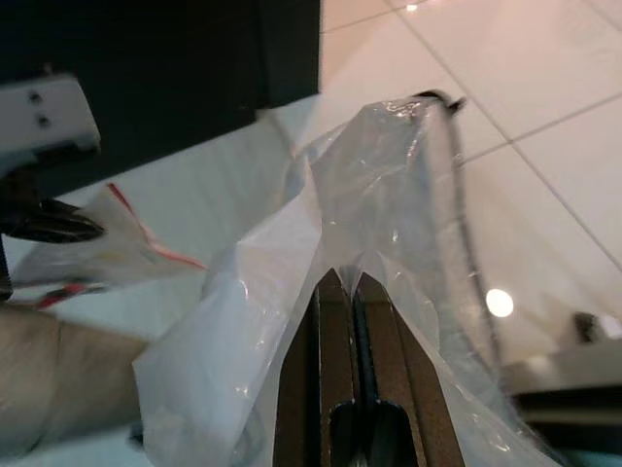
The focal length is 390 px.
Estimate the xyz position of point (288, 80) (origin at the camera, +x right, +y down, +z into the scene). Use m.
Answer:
(-0.053, -0.330, 0.876)

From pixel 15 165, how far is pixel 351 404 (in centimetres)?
21.0

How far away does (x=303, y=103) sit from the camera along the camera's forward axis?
0.93 m

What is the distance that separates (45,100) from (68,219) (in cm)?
10.7

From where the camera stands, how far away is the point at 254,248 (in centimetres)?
12.3

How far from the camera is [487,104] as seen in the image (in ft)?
3.03

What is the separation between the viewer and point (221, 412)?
10.3 centimetres

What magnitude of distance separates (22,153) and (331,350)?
19.2 cm

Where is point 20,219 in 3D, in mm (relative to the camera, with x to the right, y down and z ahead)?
(-178, -6, 239)

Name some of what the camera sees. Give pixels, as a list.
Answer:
- clear plastic bag (389, 195)

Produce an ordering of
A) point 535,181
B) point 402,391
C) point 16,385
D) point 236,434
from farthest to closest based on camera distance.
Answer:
point 535,181 → point 16,385 → point 236,434 → point 402,391

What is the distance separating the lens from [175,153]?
2.914 ft

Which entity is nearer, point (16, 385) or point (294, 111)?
point (16, 385)

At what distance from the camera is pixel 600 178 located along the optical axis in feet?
2.80

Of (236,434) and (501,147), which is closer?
(236,434)

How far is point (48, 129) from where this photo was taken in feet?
0.62

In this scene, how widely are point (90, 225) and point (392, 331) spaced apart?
0.911 feet

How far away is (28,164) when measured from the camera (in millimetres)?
199
